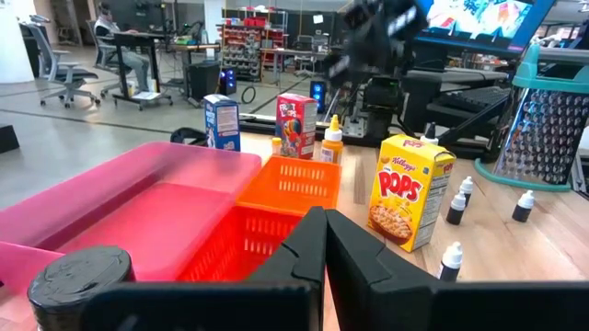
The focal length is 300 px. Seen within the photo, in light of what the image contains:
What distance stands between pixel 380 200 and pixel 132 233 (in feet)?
1.008

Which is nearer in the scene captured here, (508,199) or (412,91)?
(508,199)

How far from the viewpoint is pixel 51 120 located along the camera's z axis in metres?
3.386

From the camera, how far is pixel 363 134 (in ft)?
2.358

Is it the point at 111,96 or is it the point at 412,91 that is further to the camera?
the point at 111,96

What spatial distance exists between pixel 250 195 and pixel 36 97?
17.782ft

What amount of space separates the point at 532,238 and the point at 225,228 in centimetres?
40.5

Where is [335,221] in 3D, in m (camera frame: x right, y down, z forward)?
(0.012, 0.016, 0.092)

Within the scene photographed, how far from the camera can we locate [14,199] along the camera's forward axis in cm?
188.1

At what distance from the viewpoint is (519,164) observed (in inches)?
21.76

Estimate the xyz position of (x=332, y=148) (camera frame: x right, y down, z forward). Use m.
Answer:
(0.057, -0.032, 0.477)

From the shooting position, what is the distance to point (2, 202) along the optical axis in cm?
183.1

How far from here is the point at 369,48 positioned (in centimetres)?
49.4

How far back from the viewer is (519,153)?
0.548 metres

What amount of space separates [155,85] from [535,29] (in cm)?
453.7

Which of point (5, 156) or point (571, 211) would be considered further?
point (5, 156)

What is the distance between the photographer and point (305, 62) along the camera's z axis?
5452mm

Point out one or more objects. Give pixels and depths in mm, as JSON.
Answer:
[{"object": "dark-lidded jar", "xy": [78, 276], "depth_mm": 149}]
